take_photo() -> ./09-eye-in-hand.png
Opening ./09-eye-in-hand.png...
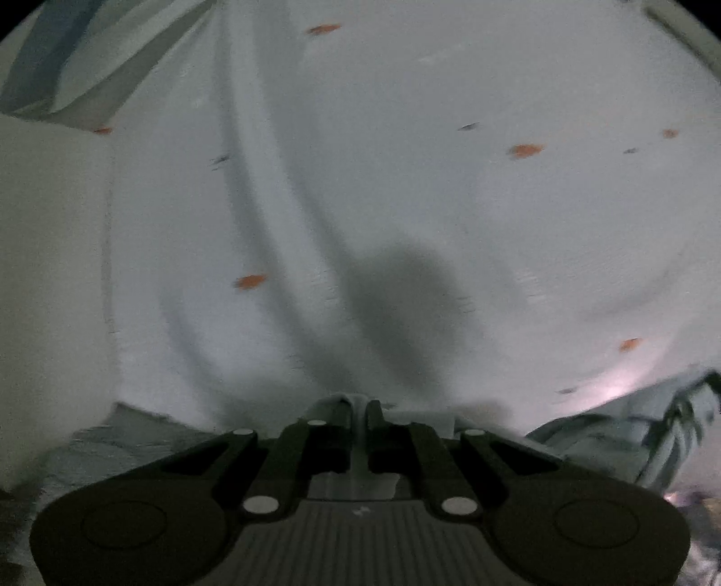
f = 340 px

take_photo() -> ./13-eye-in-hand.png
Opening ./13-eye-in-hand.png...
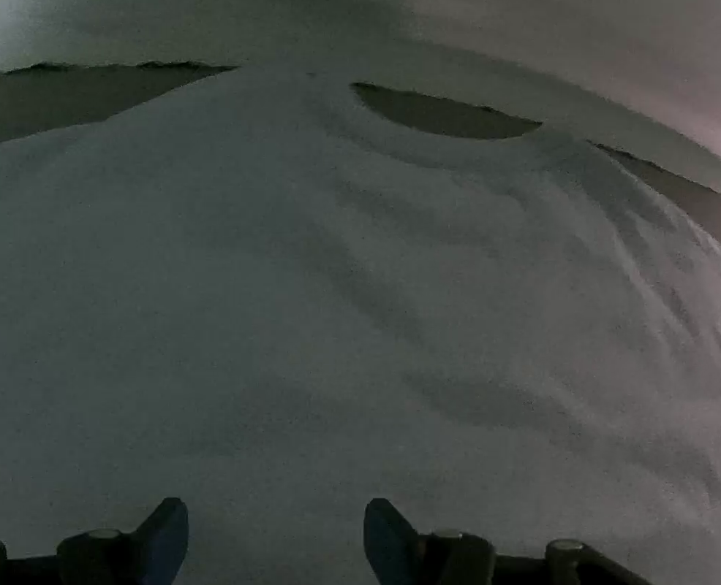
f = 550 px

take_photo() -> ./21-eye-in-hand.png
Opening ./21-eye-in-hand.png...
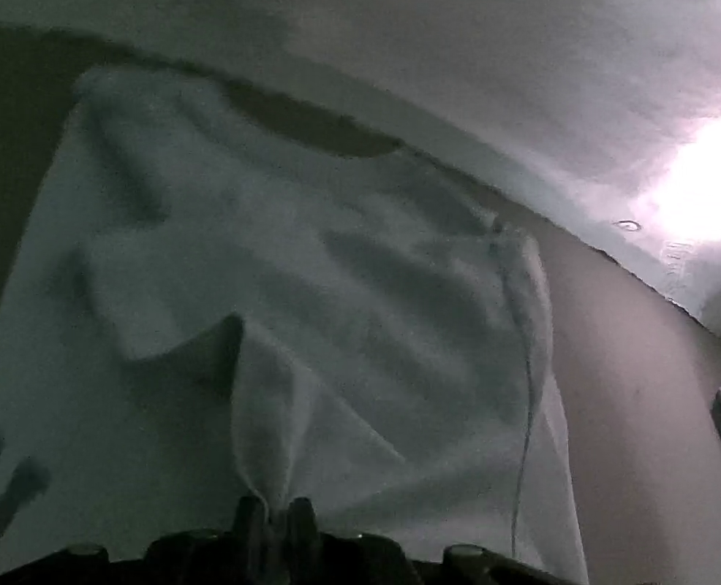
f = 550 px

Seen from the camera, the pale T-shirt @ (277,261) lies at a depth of two hundred seventeen millimetres.
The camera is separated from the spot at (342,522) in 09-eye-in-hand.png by fifty-five millimetres.
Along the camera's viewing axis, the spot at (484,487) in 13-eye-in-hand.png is one hundred sixty-eight millimetres out.
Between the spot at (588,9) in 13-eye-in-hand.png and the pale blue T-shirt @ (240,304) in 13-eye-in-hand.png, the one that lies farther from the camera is the spot at (588,9) in 13-eye-in-hand.png.
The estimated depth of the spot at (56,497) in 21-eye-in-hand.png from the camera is one hundred thirty-two millimetres.
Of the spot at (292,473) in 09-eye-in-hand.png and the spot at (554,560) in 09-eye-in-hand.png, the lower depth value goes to the spot at (554,560) in 09-eye-in-hand.png.
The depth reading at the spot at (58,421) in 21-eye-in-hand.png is one hundred forty-nine millimetres.
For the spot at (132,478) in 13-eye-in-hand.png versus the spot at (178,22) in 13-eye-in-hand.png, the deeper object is the spot at (178,22) in 13-eye-in-hand.png.
